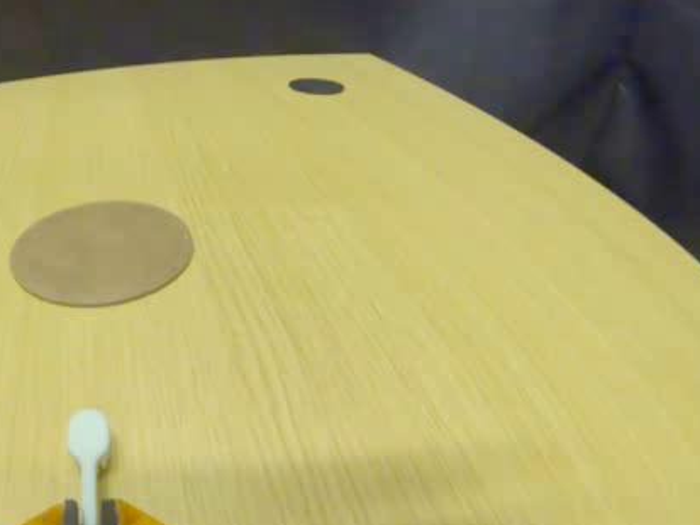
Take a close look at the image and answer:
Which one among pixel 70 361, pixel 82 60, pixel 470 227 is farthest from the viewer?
pixel 82 60

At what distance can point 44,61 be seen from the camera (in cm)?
50.4

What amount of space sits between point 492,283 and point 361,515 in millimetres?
158

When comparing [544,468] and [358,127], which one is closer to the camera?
[544,468]

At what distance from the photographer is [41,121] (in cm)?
39.8

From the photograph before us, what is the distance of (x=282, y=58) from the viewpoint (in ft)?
2.01

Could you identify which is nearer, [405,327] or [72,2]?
[405,327]

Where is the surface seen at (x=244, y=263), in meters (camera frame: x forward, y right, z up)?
(0.259, -0.051, -0.001)

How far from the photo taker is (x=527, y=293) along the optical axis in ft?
0.91

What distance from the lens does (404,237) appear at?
0.994 ft

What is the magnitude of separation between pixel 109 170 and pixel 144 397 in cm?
21.2

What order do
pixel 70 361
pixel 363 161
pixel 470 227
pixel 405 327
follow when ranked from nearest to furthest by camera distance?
pixel 70 361 → pixel 405 327 → pixel 470 227 → pixel 363 161

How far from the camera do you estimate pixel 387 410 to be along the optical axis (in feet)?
0.65

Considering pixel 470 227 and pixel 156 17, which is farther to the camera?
pixel 156 17

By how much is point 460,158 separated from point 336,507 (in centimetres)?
32.3

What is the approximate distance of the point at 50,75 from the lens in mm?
519

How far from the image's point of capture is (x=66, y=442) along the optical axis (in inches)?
6.04

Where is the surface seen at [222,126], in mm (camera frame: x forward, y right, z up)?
(412, -95, 123)

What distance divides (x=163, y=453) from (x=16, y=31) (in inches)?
21.93

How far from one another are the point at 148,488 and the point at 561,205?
1.109ft

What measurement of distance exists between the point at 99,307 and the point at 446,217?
0.21 metres

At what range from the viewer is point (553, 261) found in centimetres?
30.8

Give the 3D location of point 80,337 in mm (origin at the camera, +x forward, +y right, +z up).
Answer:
(197, -107, -35)
